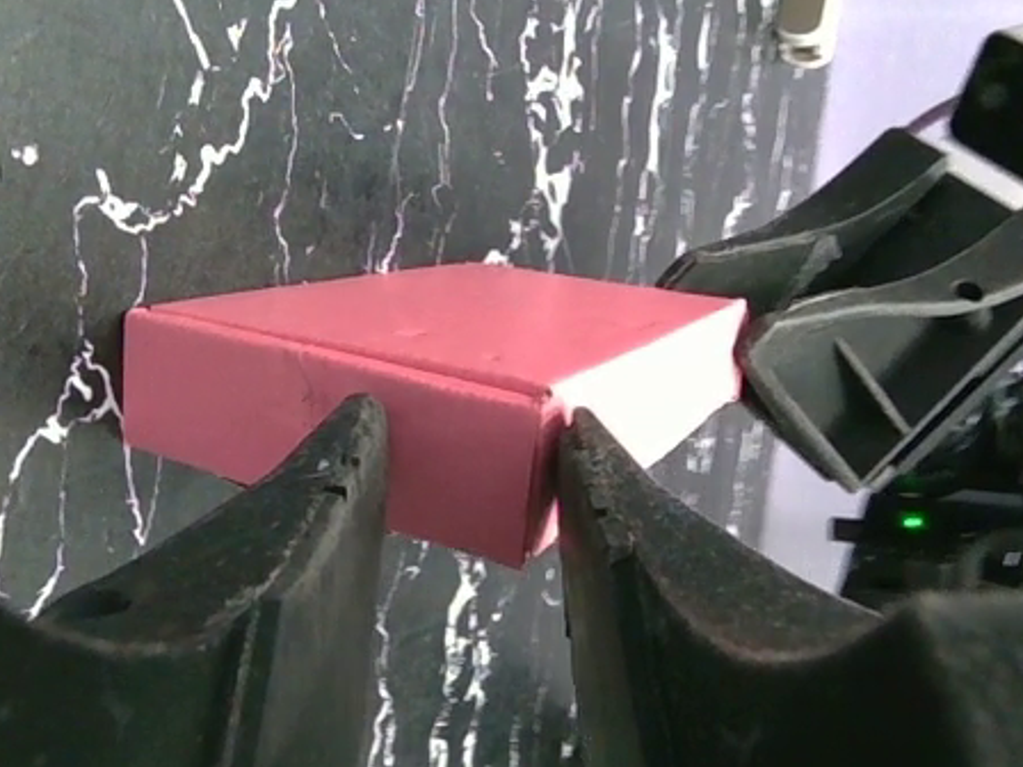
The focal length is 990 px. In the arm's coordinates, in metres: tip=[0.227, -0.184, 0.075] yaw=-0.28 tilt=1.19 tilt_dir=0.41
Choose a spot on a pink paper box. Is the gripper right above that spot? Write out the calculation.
Pink paper box: at (469, 389)
Spot straight below the gripper: (147, 357)
Error right in the picture ~ -0.006 m (measured in the arm's xy plane; from this camera angle, the point appears right of the landing spot)
Error up in the picture ~ 0.008 m (measured in the arm's xy plane; from this camera angle, the point appears below the landing spot)
Picture right, in the arm's axes = (cos(yaw), sin(yaw)) = (cos(-0.28), sin(-0.28)) = (0.961, -0.276)
Picture up, in the arm's axes = (-sin(yaw), cos(yaw)) = (0.276, 0.961)
Move = error right * picture right + error up * picture up = -0.006 * (0.961, -0.276) + 0.008 * (0.276, 0.961) = (-0.004, 0.009) m
Target = tip + move = (0.227, -0.184) + (-0.004, 0.009) = (0.223, -0.175) m
Distance to move = sqrt((-0.004)**2 + 0.009**2) = 0.010 m
Lined up (within 0.02 m)? 0.010 < 0.02, so yes
